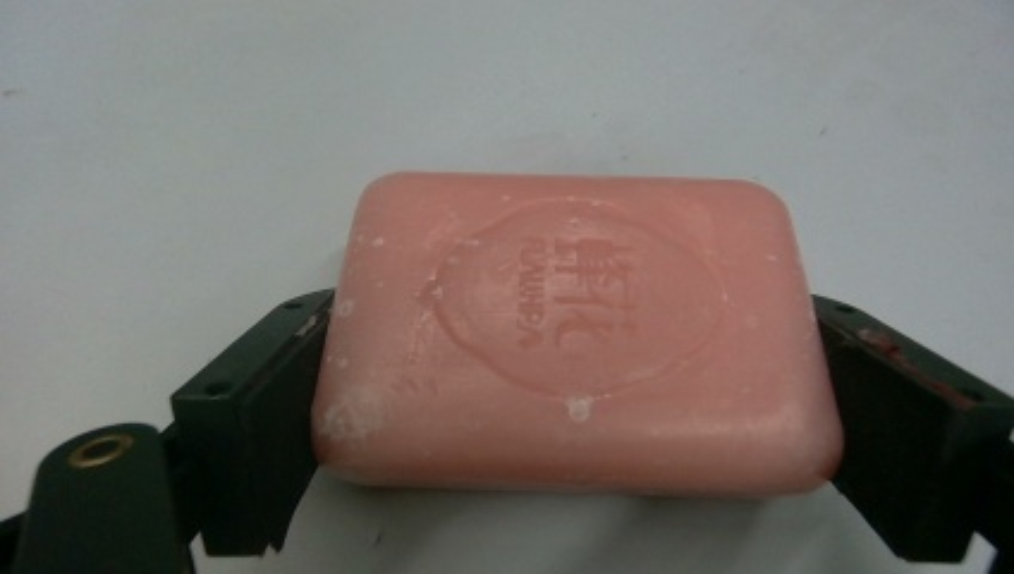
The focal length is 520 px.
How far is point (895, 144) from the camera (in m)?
0.131
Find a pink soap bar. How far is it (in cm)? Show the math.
Position in the image: (572, 350)
Edge pixels: (330, 327), (818, 340)
Size in the image = sqrt((818 - 330)^2 + (340 - 327)^2) = 488 px
Physical size: about 7.2 cm
Depth = focal length * physical size / size in the image = 520 * 7.2 / 488 = 7.7 cm
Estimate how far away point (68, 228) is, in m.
0.121
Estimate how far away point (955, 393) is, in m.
0.062
